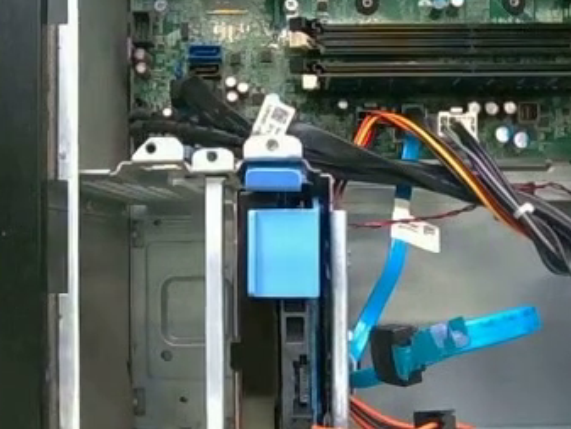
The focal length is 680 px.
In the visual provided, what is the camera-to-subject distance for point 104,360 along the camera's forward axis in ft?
0.954

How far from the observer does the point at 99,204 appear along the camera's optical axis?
0.292m

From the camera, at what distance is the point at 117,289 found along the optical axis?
0.323 meters

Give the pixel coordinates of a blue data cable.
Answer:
(451,336)

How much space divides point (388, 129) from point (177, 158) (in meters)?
0.150

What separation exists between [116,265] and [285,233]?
0.147 m

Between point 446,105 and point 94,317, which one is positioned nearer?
point 94,317

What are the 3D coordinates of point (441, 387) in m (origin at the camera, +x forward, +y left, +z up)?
(0.353, -0.083, -0.092)

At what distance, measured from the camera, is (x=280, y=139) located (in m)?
0.199

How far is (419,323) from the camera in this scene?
0.355m

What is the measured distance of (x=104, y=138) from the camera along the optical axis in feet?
0.953

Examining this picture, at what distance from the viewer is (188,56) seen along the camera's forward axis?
1.106ft

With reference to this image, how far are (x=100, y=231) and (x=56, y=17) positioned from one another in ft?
0.403

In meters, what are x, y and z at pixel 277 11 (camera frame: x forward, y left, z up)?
(0.345, 0.004, 0.103)

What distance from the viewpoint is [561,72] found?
0.334 meters

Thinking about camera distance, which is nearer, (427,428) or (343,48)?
(427,428)

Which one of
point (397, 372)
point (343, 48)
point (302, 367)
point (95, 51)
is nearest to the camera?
point (302, 367)

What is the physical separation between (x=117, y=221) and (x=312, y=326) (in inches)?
5.95

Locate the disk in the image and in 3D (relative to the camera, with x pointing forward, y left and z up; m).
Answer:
(295, 370), at (0.204, -0.003, -0.047)
